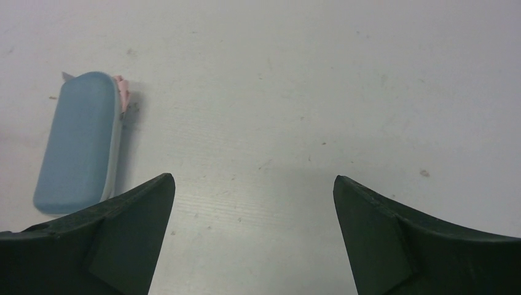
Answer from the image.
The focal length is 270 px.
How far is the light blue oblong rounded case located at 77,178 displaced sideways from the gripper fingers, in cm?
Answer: Looks like 20.0 centimetres to the left.
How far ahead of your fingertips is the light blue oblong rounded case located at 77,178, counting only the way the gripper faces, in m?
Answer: 0.081 metres in the pointing direction.
